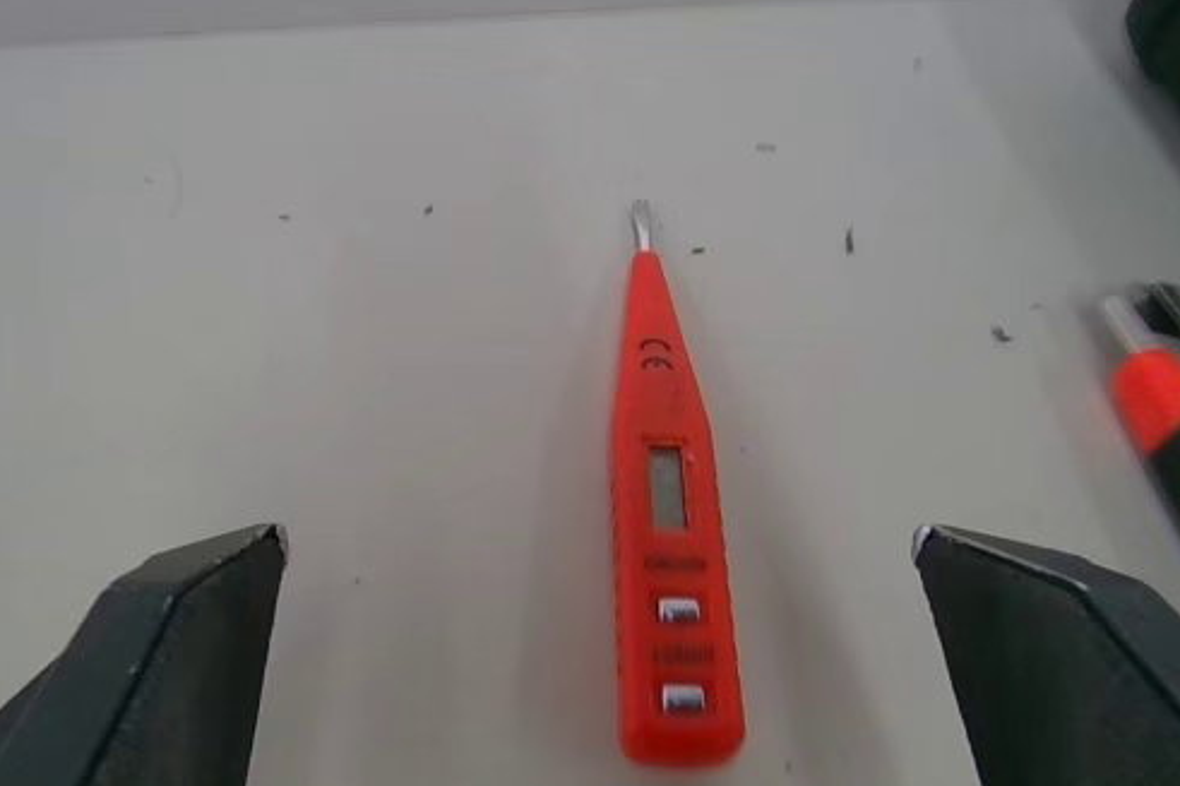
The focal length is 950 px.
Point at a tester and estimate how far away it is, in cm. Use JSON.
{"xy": [671, 546], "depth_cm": 14.4}
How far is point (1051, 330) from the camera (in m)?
0.192
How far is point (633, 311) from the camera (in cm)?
17.9
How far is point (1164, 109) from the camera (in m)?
0.230
